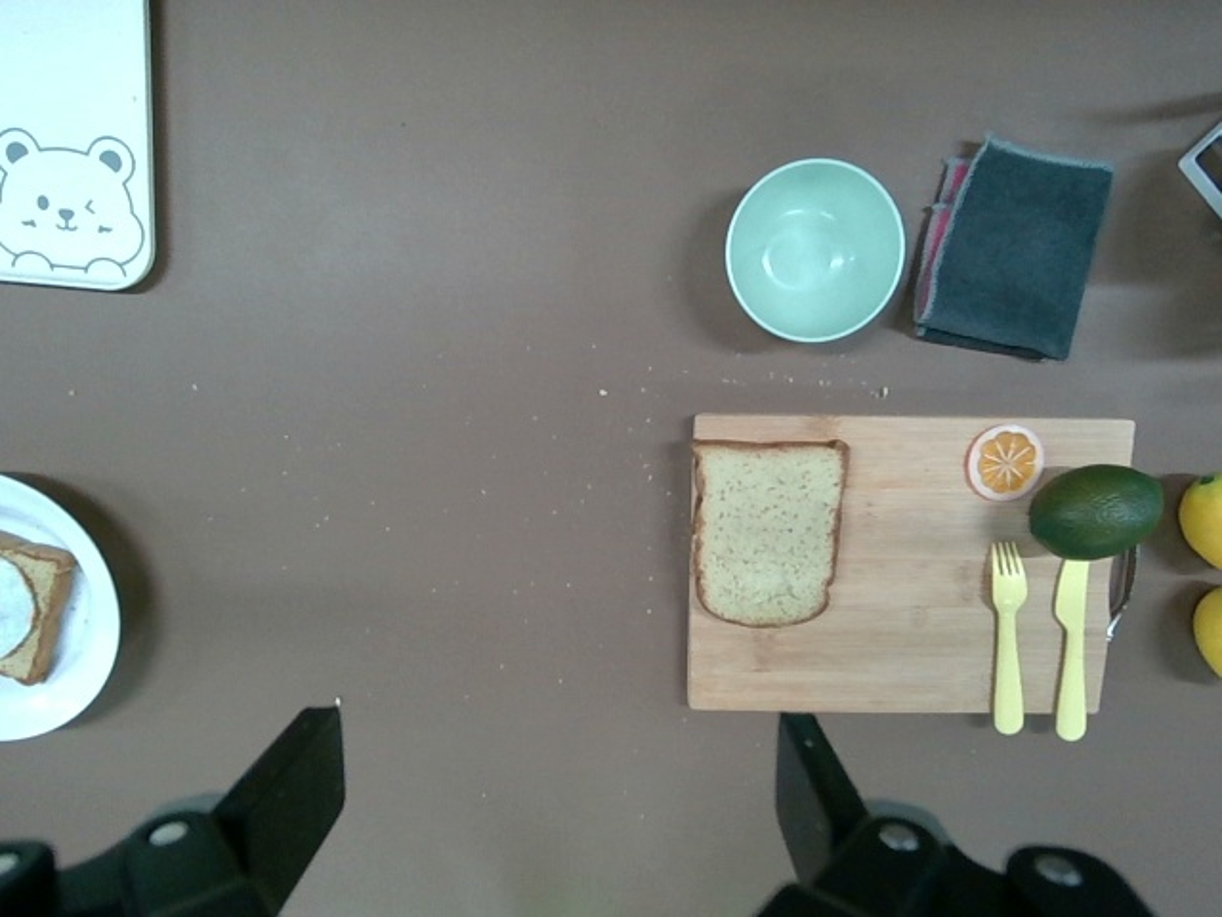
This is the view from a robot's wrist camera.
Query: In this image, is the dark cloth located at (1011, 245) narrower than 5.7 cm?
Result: No
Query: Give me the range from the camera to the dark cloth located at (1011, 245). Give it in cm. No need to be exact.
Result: Around 53 cm.
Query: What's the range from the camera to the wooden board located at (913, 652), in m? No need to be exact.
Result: 0.58 m from the camera.
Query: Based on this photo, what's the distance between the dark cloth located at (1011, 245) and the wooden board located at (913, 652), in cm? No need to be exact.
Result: Around 31 cm.
